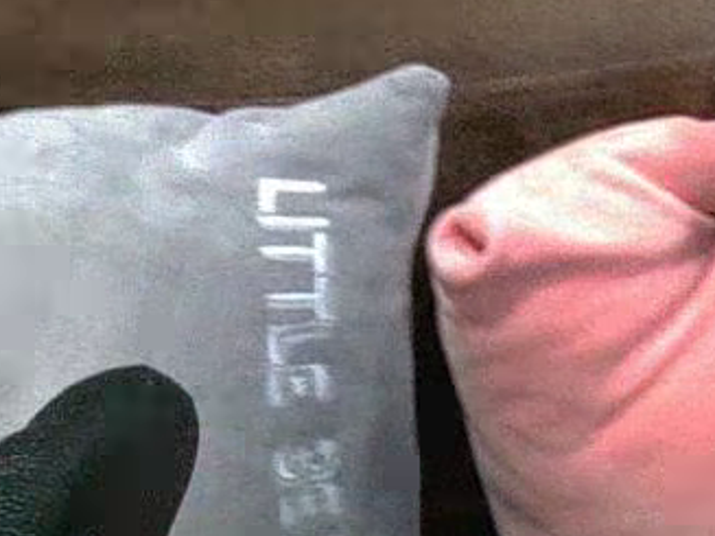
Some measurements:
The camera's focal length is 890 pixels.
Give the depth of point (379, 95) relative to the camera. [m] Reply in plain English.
Judging by eye, point (379, 95) is 0.324 m from the camera.
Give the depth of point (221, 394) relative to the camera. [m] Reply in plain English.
Judging by eye, point (221, 394) is 0.298 m from the camera.
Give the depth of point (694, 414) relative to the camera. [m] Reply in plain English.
Judging by eye, point (694, 414) is 0.334 m from the camera.
